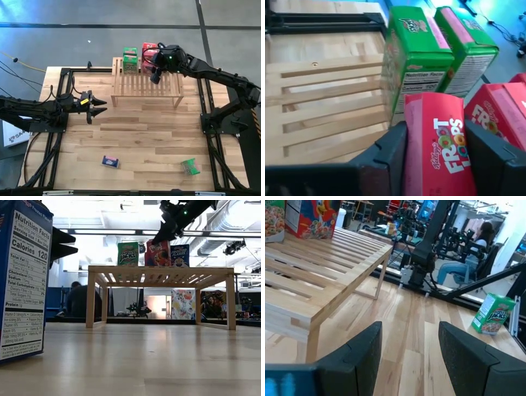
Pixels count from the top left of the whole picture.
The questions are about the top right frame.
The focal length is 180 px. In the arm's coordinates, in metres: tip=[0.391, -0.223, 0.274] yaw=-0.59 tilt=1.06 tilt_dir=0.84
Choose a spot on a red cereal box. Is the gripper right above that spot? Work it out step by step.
Red cereal box: at (441, 147)
Where the gripper would land: (436, 128)
Offset right in the picture ≈ -0.005 m, after correcting for the viewing angle (in raw pixels, the point is right of the landing spot)
Offset up in the picture ≈ -0.021 m
Picture right, in the arm's axes = (cos(yaw), sin(yaw)) = (cos(-0.59), sin(-0.59)) = (0.831, -0.556)
Picture up, in the arm's axes = (-sin(yaw), cos(yaw)) = (0.556, 0.831)
Move = offset right × picture right + offset up × picture up = -0.005 × (0.831, -0.556) + (-0.021) × (0.556, 0.831) = (-0.016, -0.015) m
Target = tip + move = (0.391, -0.223) + (-0.016, -0.015) = (0.375, -0.238) m
Length of the move = √((-0.016)² + (-0.015)²) = 0.022 m
Lined up (within 0.02 m)? 0.022 ≥ 0.02, so no
